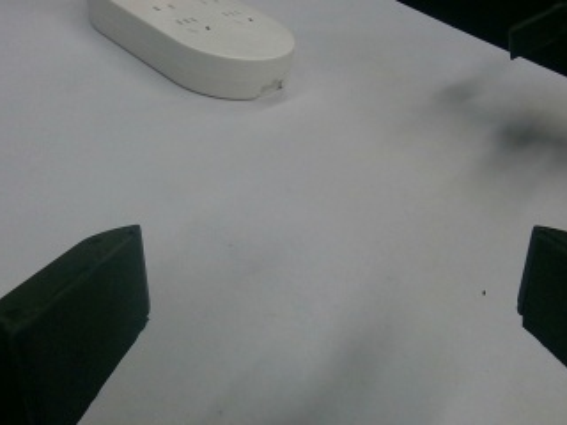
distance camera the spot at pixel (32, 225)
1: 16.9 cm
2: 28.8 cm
1
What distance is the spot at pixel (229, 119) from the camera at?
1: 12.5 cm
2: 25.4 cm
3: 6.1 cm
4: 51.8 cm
2
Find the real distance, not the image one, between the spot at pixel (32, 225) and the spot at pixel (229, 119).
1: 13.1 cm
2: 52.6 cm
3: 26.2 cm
1
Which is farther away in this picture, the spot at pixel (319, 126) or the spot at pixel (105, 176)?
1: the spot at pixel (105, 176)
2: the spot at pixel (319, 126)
2
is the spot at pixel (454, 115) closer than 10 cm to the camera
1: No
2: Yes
1
